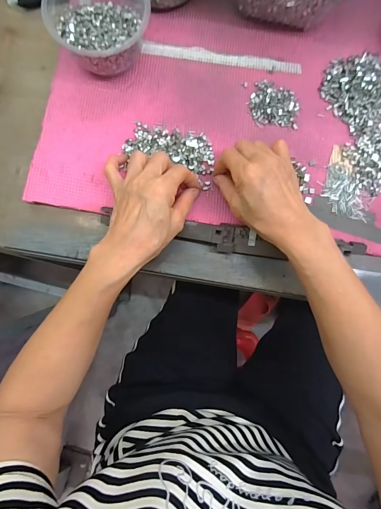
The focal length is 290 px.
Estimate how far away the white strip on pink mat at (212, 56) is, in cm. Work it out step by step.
Endpoints: (142, 47), (302, 69)
Actual size: about 21.4 cm
Size in pixels = sqrt((302 - 142)^2 + (69 - 47)^2) = 162 px
Depth = focal length * actual size / size in pixels = 290 * 21.4 / 162 = 38.3 cm
